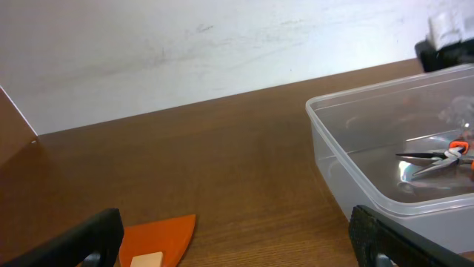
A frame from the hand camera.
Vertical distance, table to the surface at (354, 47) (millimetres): 55
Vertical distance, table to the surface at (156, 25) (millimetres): 194
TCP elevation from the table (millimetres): 167
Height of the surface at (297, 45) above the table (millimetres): 88
